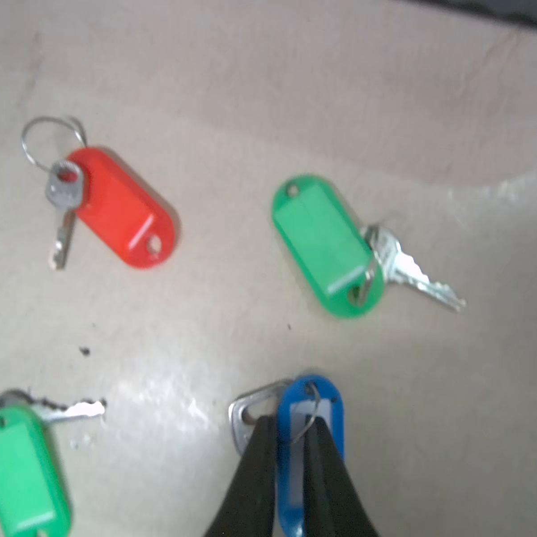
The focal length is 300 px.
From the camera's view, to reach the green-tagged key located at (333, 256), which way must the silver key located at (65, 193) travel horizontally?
right
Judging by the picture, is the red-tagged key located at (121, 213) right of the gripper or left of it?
left
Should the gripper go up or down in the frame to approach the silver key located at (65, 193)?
up
